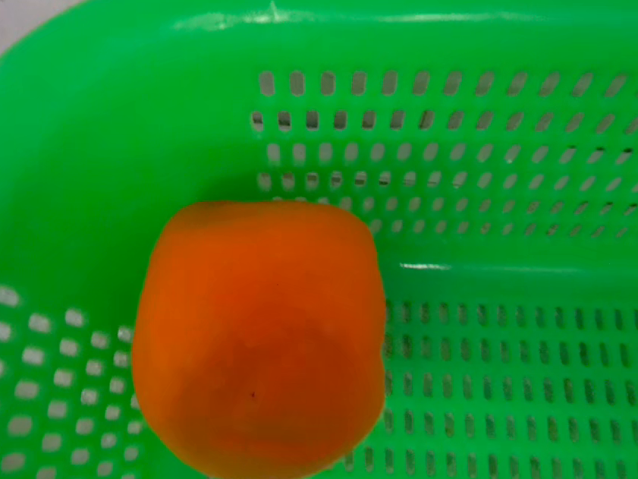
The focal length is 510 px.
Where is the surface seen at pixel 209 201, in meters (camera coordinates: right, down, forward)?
(-0.032, -0.010, 0.145)

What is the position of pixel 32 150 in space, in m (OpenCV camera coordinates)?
(-0.060, -0.017, 0.102)

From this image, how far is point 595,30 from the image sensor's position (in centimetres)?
10.7

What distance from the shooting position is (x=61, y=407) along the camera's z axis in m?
0.126

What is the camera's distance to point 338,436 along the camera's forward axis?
4.84 inches

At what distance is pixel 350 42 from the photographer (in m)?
0.110

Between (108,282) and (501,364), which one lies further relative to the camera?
(501,364)

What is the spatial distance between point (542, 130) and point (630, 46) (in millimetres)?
26

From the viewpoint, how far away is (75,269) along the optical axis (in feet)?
0.414

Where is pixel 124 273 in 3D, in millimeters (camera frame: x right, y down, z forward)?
(-57, 9, 143)

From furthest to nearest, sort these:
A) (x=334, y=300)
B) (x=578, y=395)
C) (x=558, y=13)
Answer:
(x=578, y=395) > (x=334, y=300) > (x=558, y=13)

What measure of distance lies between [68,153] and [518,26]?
99 mm

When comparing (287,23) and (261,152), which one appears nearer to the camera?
(287,23)

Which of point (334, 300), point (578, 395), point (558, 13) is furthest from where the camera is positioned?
point (578, 395)

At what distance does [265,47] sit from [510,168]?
0.076 m

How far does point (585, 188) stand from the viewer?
15.2cm

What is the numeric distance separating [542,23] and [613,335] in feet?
0.372

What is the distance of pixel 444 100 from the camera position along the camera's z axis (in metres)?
0.124

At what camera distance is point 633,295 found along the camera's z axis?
18.1 centimetres

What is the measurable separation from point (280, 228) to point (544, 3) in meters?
0.074

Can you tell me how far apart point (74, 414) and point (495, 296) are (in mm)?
137

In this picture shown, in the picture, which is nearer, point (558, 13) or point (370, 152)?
point (558, 13)

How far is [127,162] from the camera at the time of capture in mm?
124
